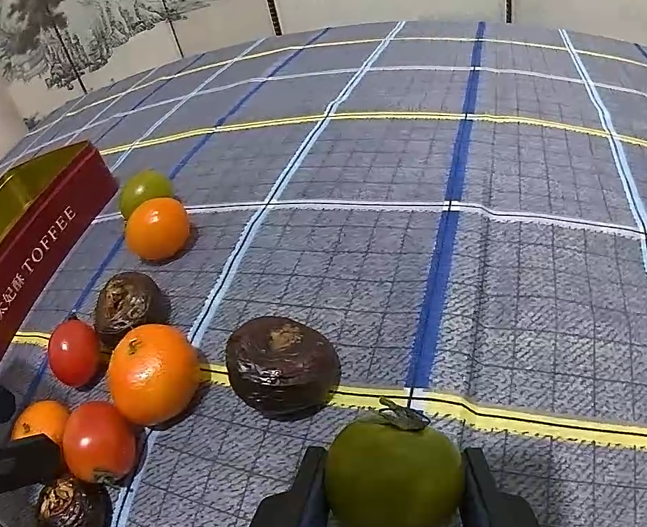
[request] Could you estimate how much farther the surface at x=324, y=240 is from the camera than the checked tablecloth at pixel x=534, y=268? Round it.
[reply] Approx. 0.04 meters.
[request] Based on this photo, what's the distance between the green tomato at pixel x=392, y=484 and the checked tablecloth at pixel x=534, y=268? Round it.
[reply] Approx. 0.12 meters.
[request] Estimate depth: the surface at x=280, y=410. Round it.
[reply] Approx. 0.14 meters.
